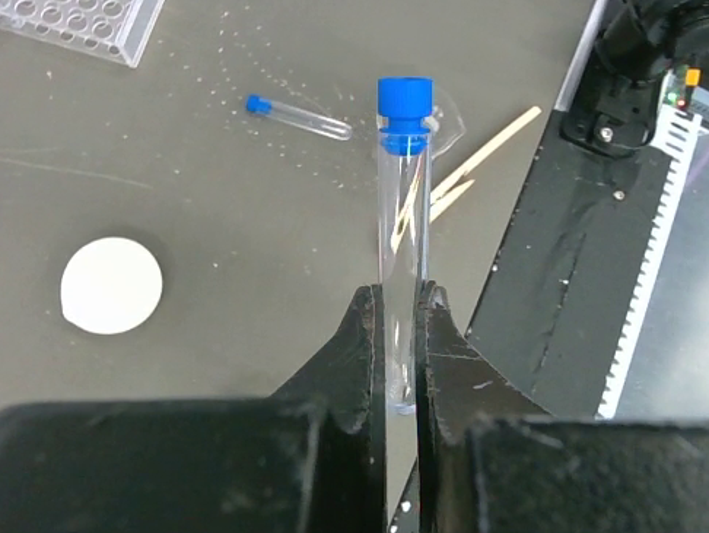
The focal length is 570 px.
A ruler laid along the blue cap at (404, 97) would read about 1.7 centimetres.
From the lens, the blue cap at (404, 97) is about 12.5 centimetres away.
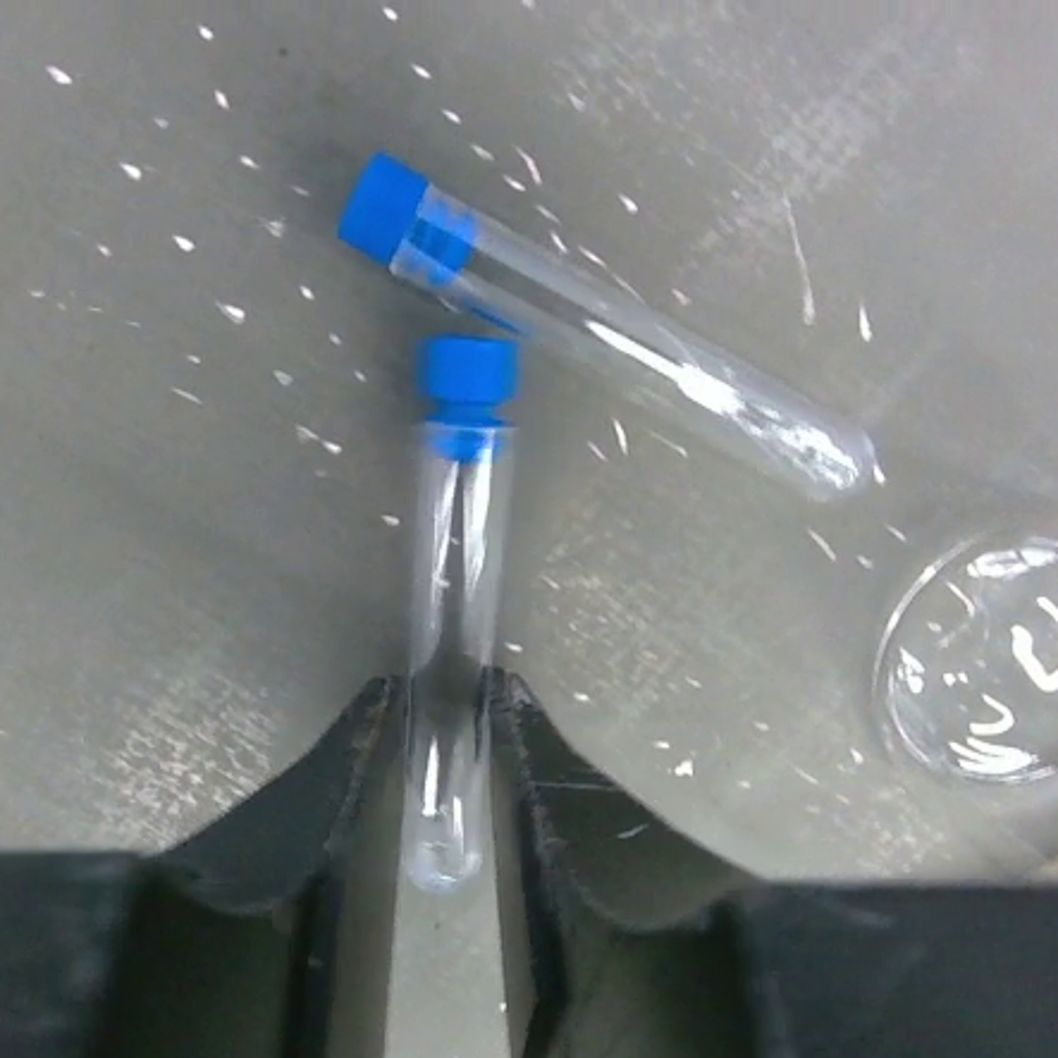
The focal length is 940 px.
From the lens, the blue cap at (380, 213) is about 12.6 centimetres away.
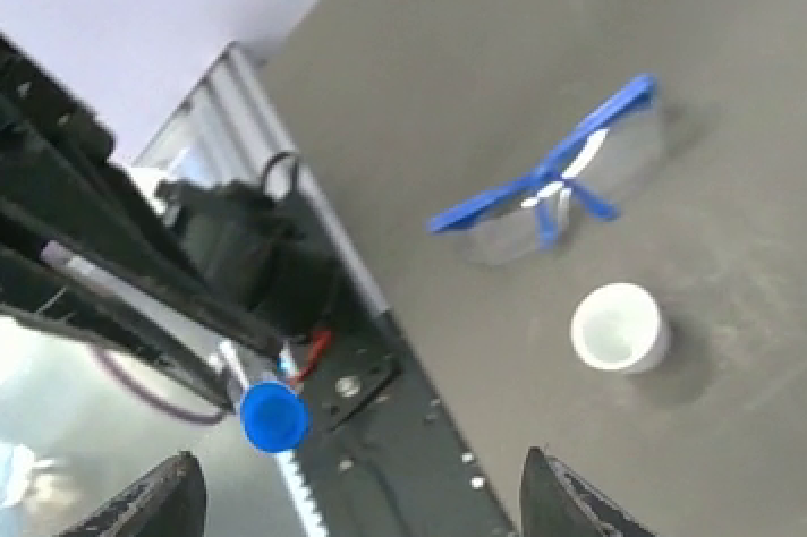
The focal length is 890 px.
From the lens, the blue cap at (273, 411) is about 18.0 centimetres away.
